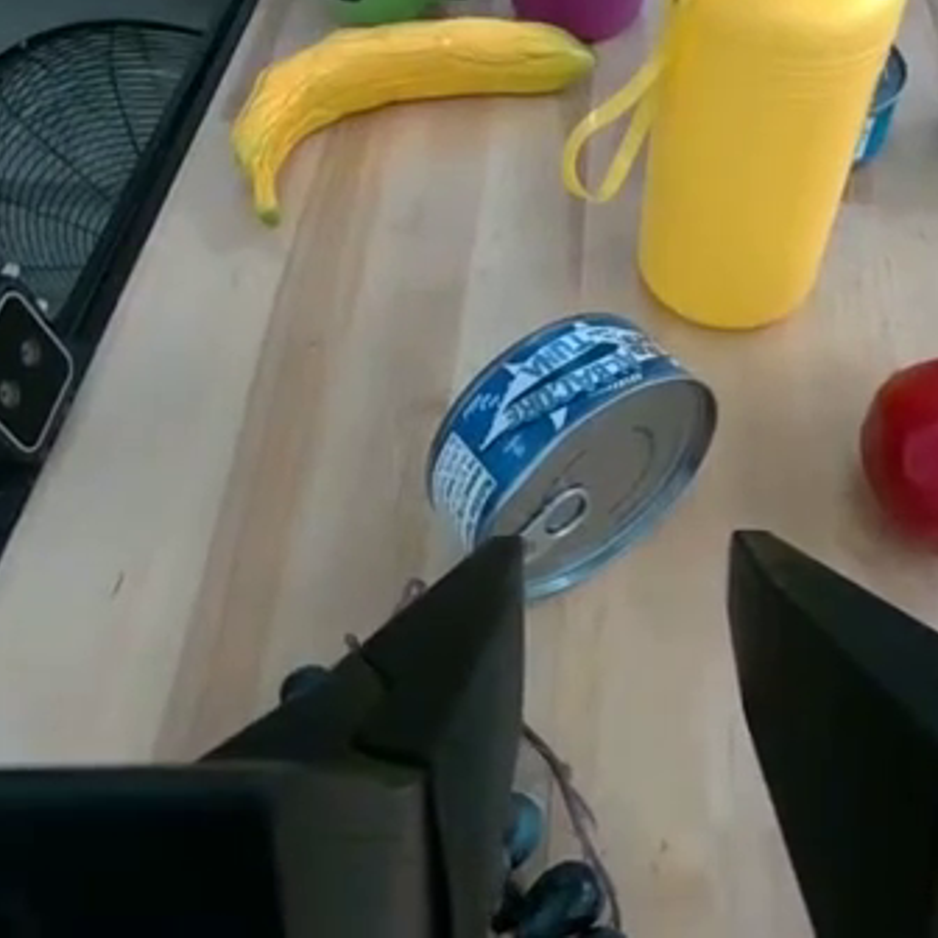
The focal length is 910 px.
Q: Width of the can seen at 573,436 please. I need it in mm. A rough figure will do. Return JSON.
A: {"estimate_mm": 73}
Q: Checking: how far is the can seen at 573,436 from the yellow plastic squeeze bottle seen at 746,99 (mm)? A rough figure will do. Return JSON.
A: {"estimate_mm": 123}
